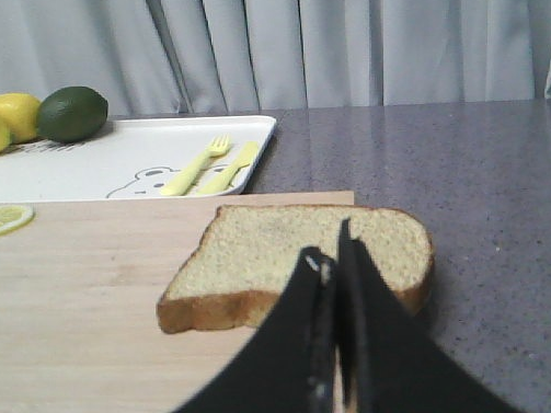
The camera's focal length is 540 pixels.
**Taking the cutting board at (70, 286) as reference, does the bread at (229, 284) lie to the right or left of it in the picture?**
right

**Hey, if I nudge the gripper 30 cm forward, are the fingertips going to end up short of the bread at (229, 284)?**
Nope

